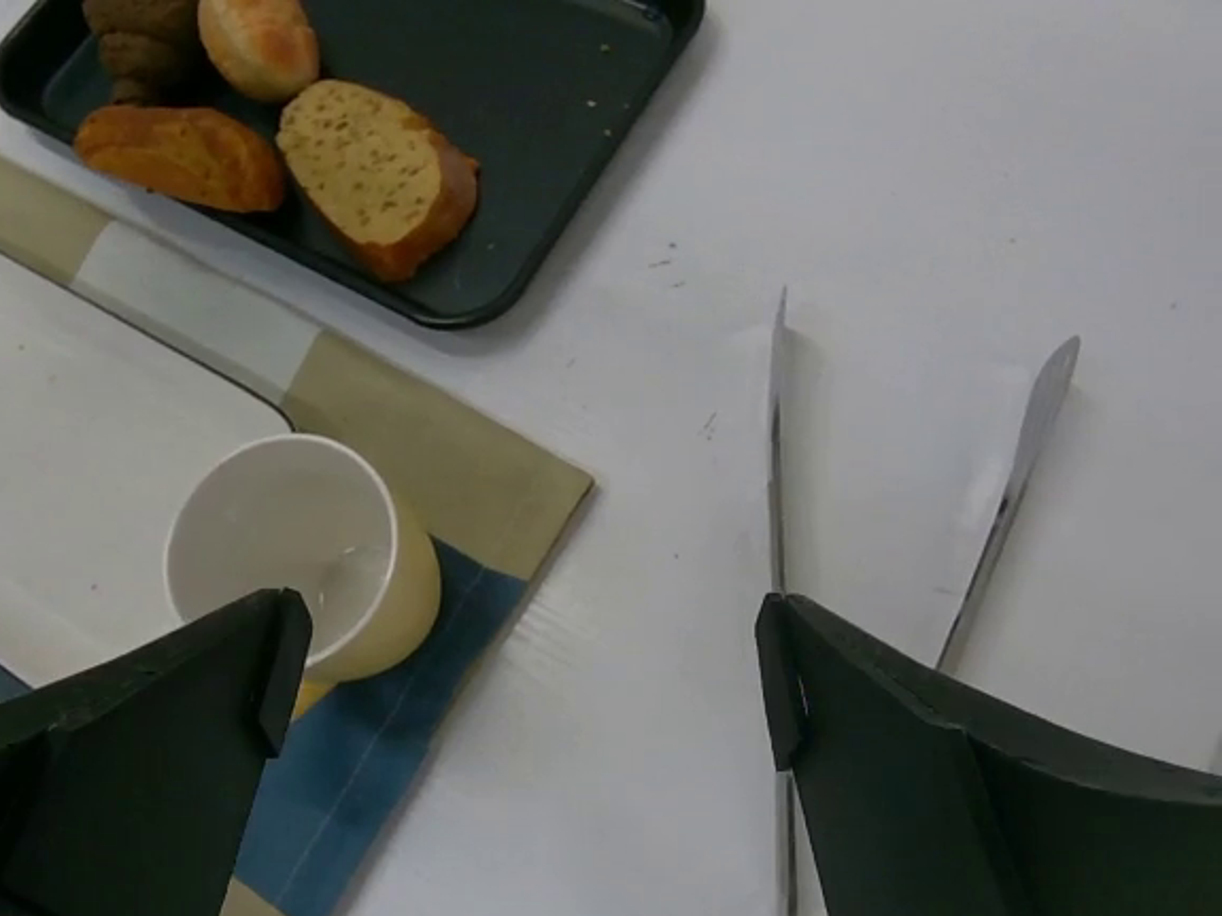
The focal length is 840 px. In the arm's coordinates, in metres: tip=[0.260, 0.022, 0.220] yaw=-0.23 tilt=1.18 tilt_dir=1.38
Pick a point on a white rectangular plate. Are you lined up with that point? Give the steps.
White rectangular plate: pixel (39, 436)
Where the gripper would land if lowered vertically: (595, 701)
Gap right in the picture ≈ -0.265 m
Gap up in the picture ≈ 0.123 m
Picture right, in the arm's axes = (cos(yaw), sin(yaw)) = (cos(-0.23), sin(-0.23)) = (0.974, -0.228)
Picture up, in the arm's axes = (-sin(yaw), cos(yaw)) = (0.228, 0.974)
Move = gap right × picture right + gap up × picture up = -0.265 × (0.974, -0.228) + 0.123 × (0.228, 0.974) = (-0.230, 0.180) m
New position = tip + move = (0.260, 0.022) + (-0.230, 0.180) = (0.030, 0.202) m
Length of the move = √((-0.230)² + 0.180²) = 0.292 m
Lined up (within 0.02 m)? 0.292 ≥ 0.02, so no
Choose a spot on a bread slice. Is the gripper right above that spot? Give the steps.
Bread slice: pixel (387, 181)
Where the gripper would land if lowered vertically: (595, 701)
Gap right in the picture ≈ -0.096 m
Gap up in the picture ≈ 0.244 m
Picture right, in the arm's axes = (cos(yaw), sin(yaw)) = (cos(-0.23), sin(-0.23)) = (0.974, -0.228)
Picture up, in the arm's axes = (-sin(yaw), cos(yaw)) = (0.228, 0.974)
Move = gap right × picture right + gap up × picture up = -0.096 × (0.974, -0.228) + 0.244 × (0.228, 0.974) = (-0.038, 0.260) m
New position = tip + move = (0.260, 0.022) + (-0.038, 0.260) = (0.222, 0.282) m
Length of the move = √((-0.038)² + 0.260²) = 0.263 m
Lined up (within 0.02 m)? 0.263 ≥ 0.02, so no
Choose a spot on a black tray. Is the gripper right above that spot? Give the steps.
Black tray: pixel (534, 86)
Where the gripper would land if lowered vertically: (595, 701)
Gap right in the picture ≈ -0.029 m
Gap up in the picture ≈ 0.316 m
Picture right, in the arm's axes = (cos(yaw), sin(yaw)) = (cos(-0.23), sin(-0.23)) = (0.974, -0.228)
Picture up, in the arm's axes = (-sin(yaw), cos(yaw)) = (0.228, 0.974)
Move = gap right × picture right + gap up × picture up = -0.029 × (0.974, -0.228) + 0.316 × (0.228, 0.974) = (0.044, 0.314) m
New position = tip + move = (0.260, 0.022) + (0.044, 0.314) = (0.304, 0.336) m
Length of the move = √(0.044² + 0.314²) = 0.317 m
Lined up (within 0.02 m)? 0.317 ≥ 0.02, so no
